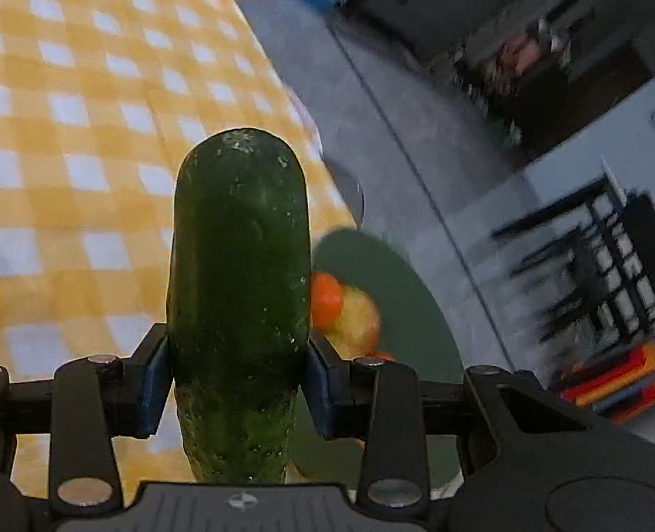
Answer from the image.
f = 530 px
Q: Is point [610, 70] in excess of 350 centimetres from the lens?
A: yep
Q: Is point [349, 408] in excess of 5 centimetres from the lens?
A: yep
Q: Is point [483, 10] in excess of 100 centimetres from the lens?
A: yep
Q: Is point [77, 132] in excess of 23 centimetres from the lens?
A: yep
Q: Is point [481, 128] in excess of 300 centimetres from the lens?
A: yep
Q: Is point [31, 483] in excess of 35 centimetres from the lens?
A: nope
